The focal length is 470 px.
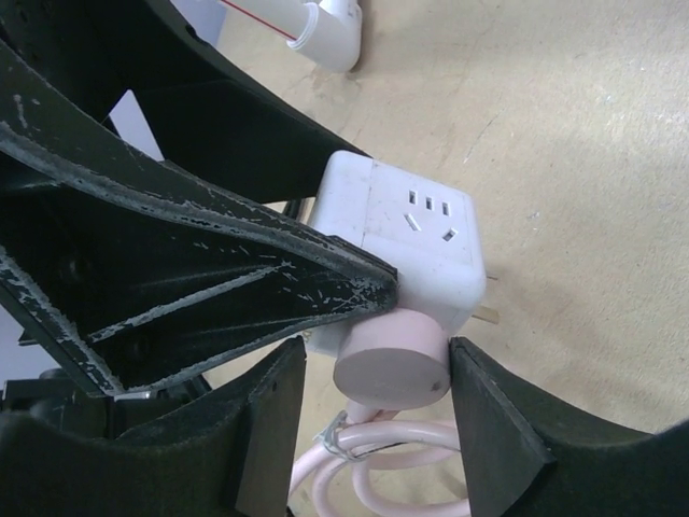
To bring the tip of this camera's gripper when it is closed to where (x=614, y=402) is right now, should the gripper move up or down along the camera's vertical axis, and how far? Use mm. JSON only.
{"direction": "down", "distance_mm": 27}

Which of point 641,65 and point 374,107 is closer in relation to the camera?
point 641,65

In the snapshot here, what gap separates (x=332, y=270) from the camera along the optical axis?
12.2cm

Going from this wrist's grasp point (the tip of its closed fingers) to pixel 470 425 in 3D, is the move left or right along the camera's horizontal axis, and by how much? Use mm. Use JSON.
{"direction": "right", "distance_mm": 19}

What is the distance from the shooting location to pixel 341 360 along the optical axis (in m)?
0.13

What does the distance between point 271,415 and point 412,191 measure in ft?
0.29

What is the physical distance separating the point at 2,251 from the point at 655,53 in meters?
0.23

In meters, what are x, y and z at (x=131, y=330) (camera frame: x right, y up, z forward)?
(-0.055, -0.019, 0.127)

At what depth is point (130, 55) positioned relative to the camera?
15.6cm

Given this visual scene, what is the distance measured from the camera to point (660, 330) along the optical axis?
16.3 cm

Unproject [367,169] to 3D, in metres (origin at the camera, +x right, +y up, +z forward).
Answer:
(0.008, 0.030, 0.160)

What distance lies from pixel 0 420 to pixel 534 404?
0.08m

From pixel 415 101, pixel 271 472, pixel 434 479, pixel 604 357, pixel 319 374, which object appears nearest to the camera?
pixel 271 472

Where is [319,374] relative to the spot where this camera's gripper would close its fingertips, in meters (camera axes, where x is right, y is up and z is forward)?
(-0.027, -0.051, 0.175)

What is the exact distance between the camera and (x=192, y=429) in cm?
7.7

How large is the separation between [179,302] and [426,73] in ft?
0.76

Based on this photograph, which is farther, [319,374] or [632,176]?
[319,374]

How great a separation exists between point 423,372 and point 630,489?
84 mm

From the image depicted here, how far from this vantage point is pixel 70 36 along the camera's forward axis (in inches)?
5.49

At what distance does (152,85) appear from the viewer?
16.2 cm

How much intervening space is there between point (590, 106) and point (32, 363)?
0.71 m

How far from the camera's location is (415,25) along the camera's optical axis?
1.006 ft

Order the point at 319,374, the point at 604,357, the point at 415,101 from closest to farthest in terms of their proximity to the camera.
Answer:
the point at 604,357 → the point at 415,101 → the point at 319,374

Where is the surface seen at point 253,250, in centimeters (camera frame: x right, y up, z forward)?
(-2.2, 0.2, 11.6)

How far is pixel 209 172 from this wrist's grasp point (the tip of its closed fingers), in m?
0.09

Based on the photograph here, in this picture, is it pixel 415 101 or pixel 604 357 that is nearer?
pixel 604 357

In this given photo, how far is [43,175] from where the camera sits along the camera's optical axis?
95 mm
